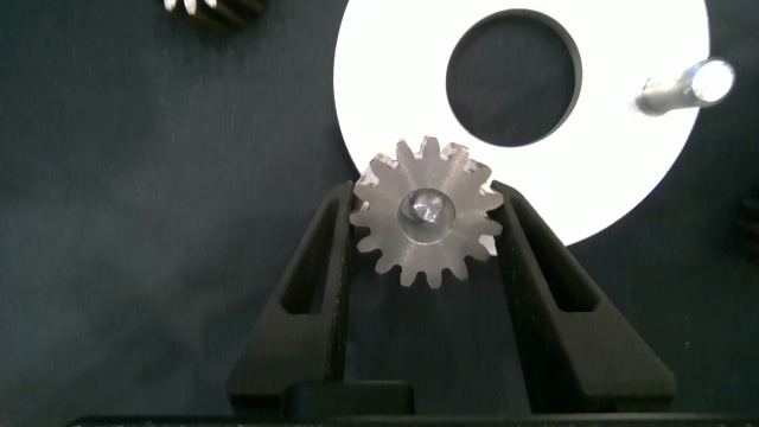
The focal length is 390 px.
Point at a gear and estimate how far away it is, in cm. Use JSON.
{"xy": [425, 225], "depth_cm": 10.8}
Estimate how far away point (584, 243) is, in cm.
15.4
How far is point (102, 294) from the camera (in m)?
0.180
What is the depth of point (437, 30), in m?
0.136
